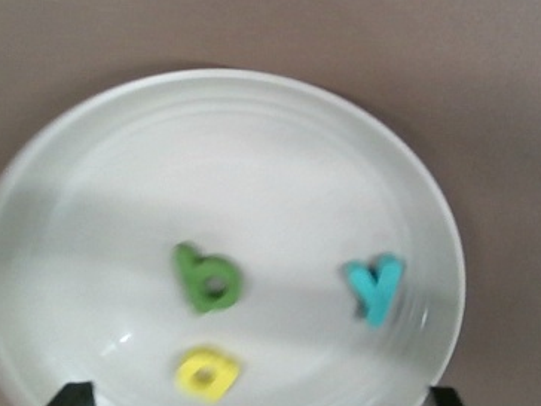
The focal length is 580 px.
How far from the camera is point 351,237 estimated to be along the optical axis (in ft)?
0.821

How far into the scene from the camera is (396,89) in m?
0.233

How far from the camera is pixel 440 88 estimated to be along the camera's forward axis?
233mm

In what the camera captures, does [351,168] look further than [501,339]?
No

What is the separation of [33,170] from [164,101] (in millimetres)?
56

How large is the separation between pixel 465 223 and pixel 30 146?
190 millimetres

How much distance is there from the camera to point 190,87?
0.217 meters

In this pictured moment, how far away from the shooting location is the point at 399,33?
0.225 metres

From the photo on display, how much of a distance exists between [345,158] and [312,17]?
57 mm

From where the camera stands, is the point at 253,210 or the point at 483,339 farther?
the point at 483,339

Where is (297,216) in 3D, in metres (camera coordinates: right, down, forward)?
(0.012, 0.006, 0.248)

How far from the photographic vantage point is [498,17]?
0.222 meters

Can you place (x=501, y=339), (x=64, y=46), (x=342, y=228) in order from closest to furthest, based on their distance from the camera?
(x=64, y=46) → (x=342, y=228) → (x=501, y=339)

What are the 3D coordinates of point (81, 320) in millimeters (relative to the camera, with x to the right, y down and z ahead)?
(-85, 53, 264)

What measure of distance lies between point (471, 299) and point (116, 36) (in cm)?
19.5

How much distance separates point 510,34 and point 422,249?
0.095 m

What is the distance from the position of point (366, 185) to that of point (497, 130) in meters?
0.061

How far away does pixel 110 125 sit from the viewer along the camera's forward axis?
0.225 metres

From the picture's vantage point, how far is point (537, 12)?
8.73 inches

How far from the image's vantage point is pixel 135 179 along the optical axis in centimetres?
24.1

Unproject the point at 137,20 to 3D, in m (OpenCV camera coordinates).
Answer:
(-0.051, -0.071, 0.224)

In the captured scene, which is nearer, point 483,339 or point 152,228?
point 152,228

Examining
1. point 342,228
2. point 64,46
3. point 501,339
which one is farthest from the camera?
point 501,339
